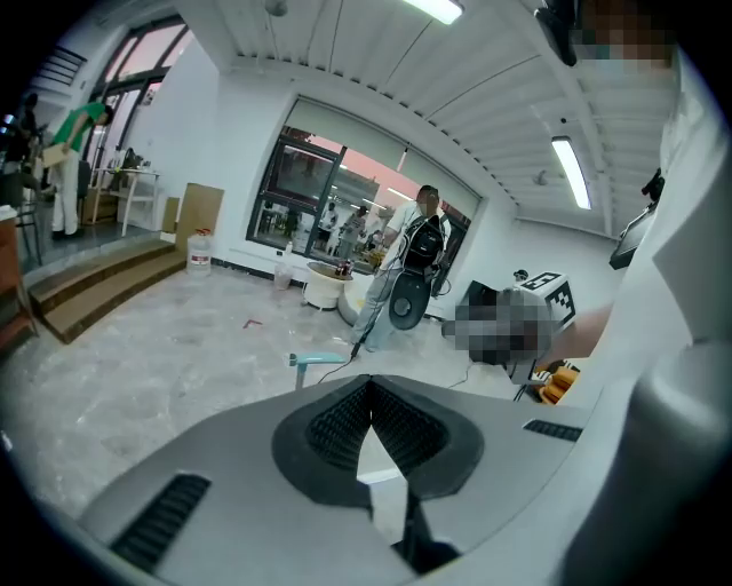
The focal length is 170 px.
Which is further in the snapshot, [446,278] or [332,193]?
[446,278]

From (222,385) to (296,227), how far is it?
7.161 feet

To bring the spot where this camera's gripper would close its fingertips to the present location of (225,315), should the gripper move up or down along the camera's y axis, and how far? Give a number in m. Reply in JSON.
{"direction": "down", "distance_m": 0.136}

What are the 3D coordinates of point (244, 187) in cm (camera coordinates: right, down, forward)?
(-154.4, -133.2, 170.0)

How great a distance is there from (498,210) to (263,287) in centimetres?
417.4

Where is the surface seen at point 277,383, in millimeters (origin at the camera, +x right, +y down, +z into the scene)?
(-559, 564, 933)

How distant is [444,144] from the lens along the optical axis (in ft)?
6.64

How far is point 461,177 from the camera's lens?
241.6 centimetres

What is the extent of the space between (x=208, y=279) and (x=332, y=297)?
4.745 ft

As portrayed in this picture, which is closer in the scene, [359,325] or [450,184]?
[359,325]

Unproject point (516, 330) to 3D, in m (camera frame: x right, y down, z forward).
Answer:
(0.191, 0.048, 0.180)

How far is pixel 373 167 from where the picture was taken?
225.4cm

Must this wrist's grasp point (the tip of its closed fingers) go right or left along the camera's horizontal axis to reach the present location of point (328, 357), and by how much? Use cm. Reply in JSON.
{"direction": "left", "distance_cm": 9.8}

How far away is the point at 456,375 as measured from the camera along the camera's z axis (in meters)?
1.66

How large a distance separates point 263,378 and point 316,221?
7.021 feet

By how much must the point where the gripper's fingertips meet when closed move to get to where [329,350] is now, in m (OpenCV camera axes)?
(-0.329, 0.441, 1.316)

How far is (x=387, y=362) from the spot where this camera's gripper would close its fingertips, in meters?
1.54

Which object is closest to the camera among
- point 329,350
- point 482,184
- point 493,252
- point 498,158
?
point 329,350

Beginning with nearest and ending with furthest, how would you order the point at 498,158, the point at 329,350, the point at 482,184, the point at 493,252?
the point at 329,350, the point at 498,158, the point at 482,184, the point at 493,252

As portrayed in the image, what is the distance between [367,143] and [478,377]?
3.44 metres

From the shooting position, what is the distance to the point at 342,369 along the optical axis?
1.27 meters

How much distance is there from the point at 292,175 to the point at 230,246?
4.241 feet

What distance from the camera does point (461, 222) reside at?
288.7cm

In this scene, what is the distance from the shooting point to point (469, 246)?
2862 mm

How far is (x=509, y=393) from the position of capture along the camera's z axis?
62.89 inches

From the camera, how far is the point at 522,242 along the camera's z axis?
277.1cm

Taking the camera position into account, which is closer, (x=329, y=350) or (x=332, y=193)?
(x=329, y=350)
